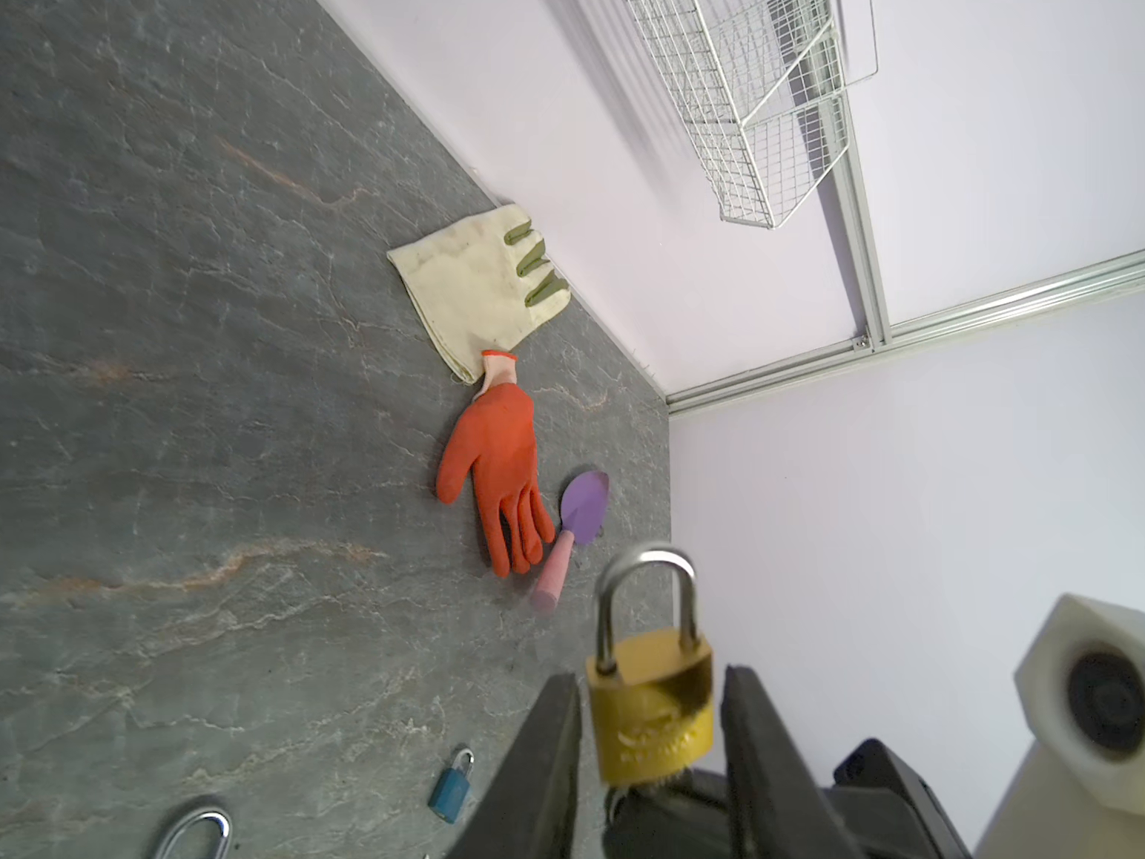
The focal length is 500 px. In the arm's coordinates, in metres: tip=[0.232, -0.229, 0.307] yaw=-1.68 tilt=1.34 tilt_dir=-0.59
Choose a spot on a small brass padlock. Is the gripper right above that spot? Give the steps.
Small brass padlock: at (649, 712)
Where the gripper would land: (638, 706)
Error right in the image ~ 0.000 m
Error up in the image ~ -0.001 m
Image right, in the arm's axes = (cos(yaw), sin(yaw)) = (cos(-1.68), sin(-1.68)) = (-0.109, -0.994)
Image up, in the arm's axes = (-sin(yaw), cos(yaw)) = (0.994, -0.109)
Move = error right * image right + error up * image up = 0.000 * (-0.109, -0.994) + (-0.001) * (0.994, -0.109) = (-0.001, 0.000) m
Goal = tip + move = (0.232, -0.229) + (-0.001, 0.000) = (0.231, -0.229) m
Length of the move = sqrt((-0.001)**2 + 0.000**2) = 0.001 m
Lined up (within 0.02 m)? 0.001 < 0.02, so yes
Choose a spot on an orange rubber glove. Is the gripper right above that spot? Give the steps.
Orange rubber glove: at (498, 456)
Where the gripper would land: (638, 706)
Error right in the image ~ 0.219 m, ignoring height (the point only appears left of the landing spot because of the viewpoint)
Error up in the image ~ 0.225 m
Image right, in the arm's axes = (cos(yaw), sin(yaw)) = (cos(-1.68), sin(-1.68)) = (-0.109, -0.994)
Image up, in the arm's axes = (-sin(yaw), cos(yaw)) = (0.994, -0.109)
Move = error right * image right + error up * image up = 0.219 * (-0.109, -0.994) + 0.225 * (0.994, -0.109) = (0.200, -0.242) m
Goal = tip + move = (0.232, -0.229) + (0.200, -0.242) = (0.432, -0.471) m
Length of the move = sqrt(0.200**2 + (-0.242)**2) = 0.314 m
Lined up (within 0.02 m)? 0.314 >= 0.02, so no
